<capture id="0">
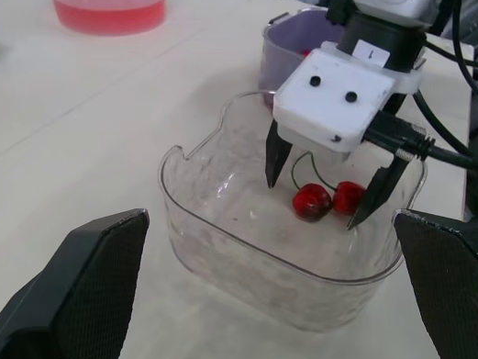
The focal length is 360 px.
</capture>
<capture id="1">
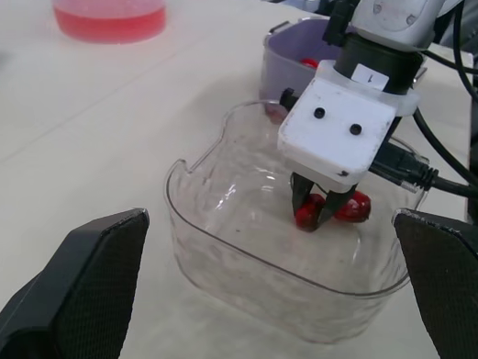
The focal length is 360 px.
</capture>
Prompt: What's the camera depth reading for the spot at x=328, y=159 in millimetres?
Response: 165 millimeters

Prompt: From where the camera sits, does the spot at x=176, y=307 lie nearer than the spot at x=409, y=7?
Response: no

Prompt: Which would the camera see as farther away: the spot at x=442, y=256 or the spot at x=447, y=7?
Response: the spot at x=447, y=7

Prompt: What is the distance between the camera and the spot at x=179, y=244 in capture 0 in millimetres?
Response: 231 millimeters

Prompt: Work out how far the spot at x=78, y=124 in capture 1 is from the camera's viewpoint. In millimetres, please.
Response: 369 millimeters

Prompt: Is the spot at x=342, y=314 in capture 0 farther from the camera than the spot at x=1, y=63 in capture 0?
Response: no

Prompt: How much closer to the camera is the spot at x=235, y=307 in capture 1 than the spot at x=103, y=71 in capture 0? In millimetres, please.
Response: 214 millimeters

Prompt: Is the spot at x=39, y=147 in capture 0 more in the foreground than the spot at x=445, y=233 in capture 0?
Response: no

